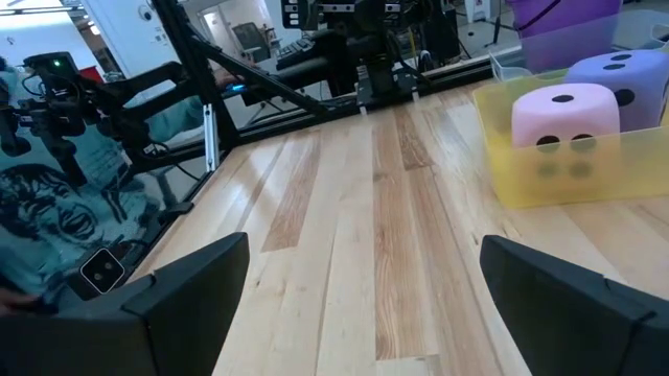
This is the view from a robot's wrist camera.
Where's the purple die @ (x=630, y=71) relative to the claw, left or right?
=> Right
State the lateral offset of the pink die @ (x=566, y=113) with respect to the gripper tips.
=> Right 18.3 cm
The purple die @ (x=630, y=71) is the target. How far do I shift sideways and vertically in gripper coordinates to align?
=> Right 26.1 cm; up 4.7 cm
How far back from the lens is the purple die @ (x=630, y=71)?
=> 31.1 cm
